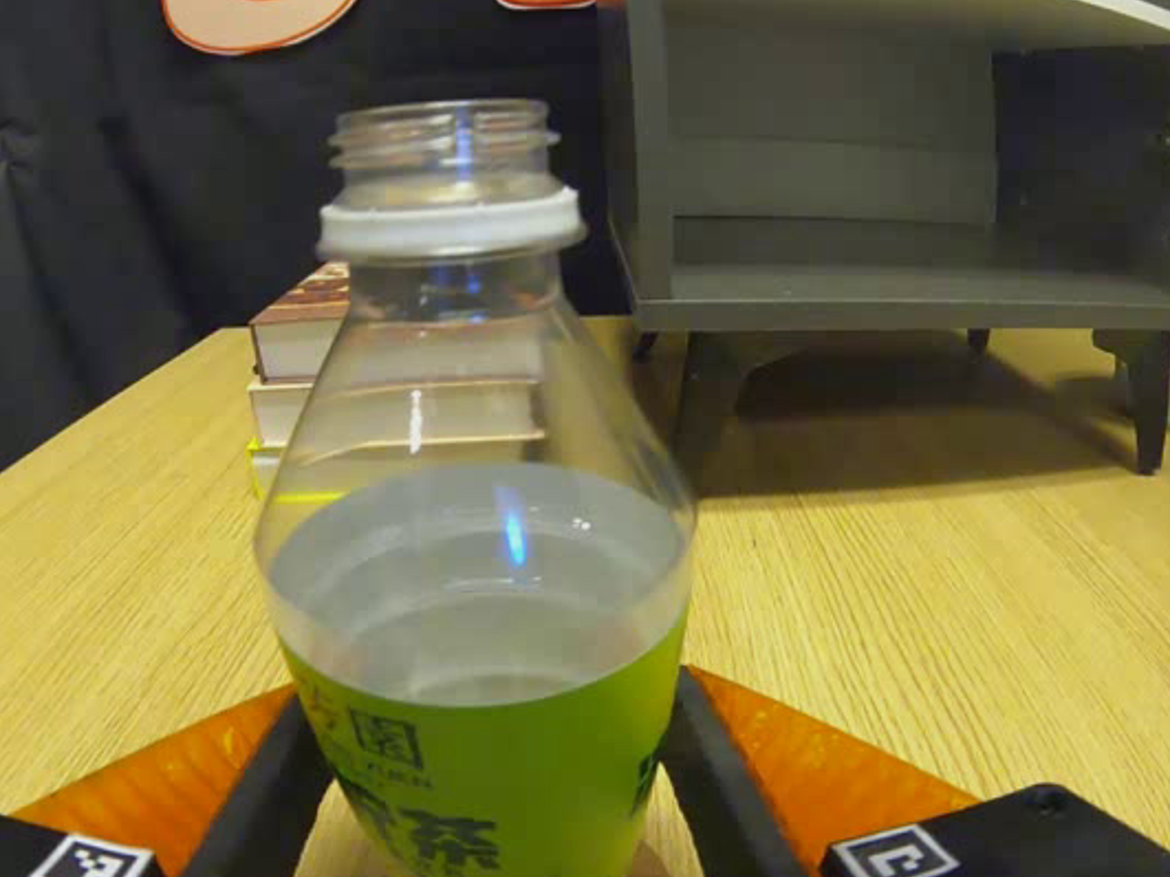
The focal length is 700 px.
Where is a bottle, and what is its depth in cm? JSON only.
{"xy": [477, 521], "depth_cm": 8.6}
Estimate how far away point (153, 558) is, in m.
0.338
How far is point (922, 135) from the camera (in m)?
0.483
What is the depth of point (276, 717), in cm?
11.6
